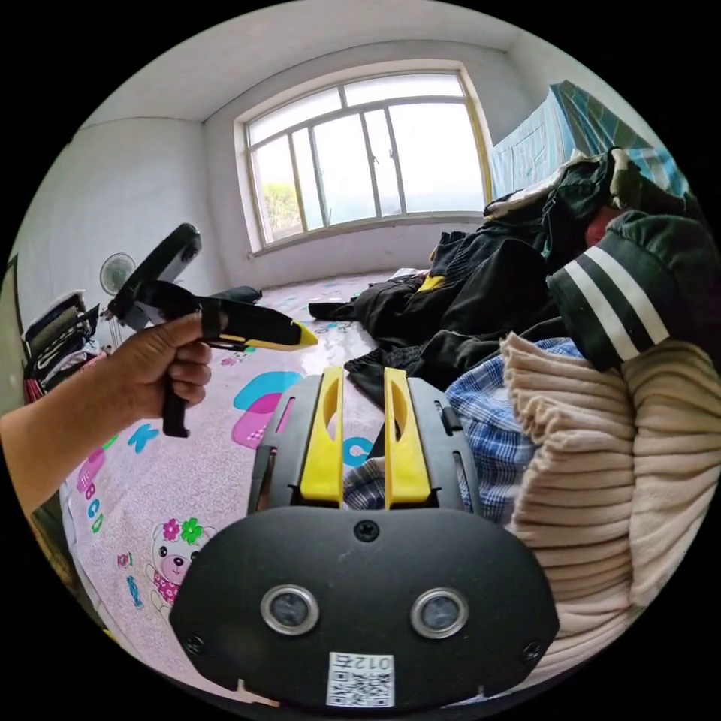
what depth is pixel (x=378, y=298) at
53.1cm
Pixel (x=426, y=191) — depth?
152.9cm
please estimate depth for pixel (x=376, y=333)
48.7cm
